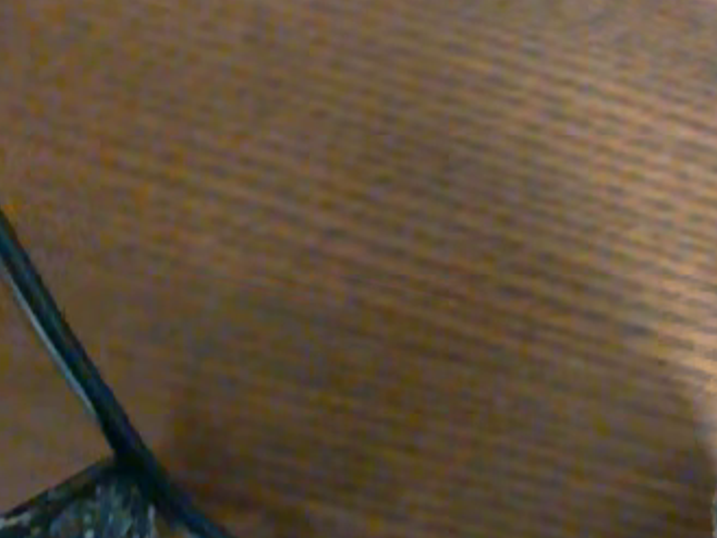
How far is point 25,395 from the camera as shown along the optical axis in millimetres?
114

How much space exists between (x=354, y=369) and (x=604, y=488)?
4.1 cm

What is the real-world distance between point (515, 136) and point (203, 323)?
56 millimetres

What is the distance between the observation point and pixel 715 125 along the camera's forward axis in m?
0.104

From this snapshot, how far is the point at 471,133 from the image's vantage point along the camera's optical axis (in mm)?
109

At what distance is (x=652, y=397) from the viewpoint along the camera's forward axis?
0.102 meters

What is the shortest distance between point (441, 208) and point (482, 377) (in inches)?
1.05

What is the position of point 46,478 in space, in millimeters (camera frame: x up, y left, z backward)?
(-31, 46, -112)

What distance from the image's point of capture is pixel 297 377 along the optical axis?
0.109 meters

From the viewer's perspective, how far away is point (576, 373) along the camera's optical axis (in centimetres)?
10.3

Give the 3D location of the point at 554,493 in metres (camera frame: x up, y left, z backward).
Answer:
(-0.033, -0.029, -0.102)

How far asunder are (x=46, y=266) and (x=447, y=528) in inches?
2.85

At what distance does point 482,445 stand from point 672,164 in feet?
0.171

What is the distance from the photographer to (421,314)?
0.352 feet

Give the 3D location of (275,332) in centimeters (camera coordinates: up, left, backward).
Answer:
(-0.9, 1.2, -11.0)

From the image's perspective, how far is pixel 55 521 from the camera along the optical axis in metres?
0.078

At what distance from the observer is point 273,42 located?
11.4 cm
